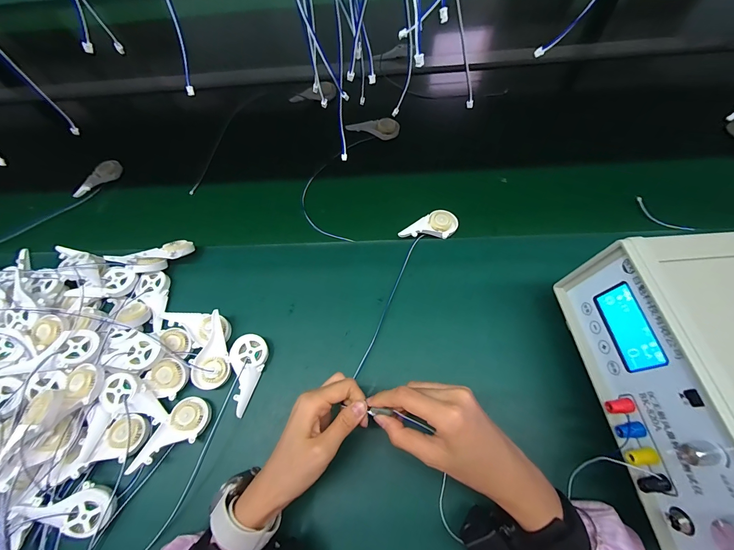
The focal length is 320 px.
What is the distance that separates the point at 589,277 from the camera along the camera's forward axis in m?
0.320

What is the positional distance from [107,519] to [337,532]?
24.5 centimetres

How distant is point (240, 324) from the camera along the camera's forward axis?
434 millimetres

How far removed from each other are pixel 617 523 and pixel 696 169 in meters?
0.569

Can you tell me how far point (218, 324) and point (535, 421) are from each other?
39.8cm

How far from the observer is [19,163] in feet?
3.536

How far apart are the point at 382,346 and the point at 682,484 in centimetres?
28.5

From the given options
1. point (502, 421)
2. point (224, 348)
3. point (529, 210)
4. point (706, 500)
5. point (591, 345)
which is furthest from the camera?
point (529, 210)

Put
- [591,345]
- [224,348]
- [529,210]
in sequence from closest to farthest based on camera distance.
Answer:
1. [591,345]
2. [224,348]
3. [529,210]

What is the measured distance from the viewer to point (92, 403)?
363mm

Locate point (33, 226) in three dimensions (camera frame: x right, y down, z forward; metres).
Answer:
(-0.577, -0.084, 0.546)

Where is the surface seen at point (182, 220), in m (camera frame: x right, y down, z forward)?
(-0.387, -0.113, 0.662)

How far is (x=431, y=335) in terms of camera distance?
1.350ft

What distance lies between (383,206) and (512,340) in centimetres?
28.1

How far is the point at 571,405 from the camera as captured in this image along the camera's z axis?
34.3cm

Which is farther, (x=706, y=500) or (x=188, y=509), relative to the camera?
(x=188, y=509)

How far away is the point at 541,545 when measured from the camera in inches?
9.92

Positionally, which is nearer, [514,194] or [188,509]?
[188,509]

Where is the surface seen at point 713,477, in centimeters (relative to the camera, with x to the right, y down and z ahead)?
(25.0, 14.7, 22.8)

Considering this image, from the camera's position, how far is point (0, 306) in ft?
1.337

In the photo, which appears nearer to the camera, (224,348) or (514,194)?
(224,348)

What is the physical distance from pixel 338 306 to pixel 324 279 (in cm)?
4.6

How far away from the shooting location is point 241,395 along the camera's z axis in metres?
0.381
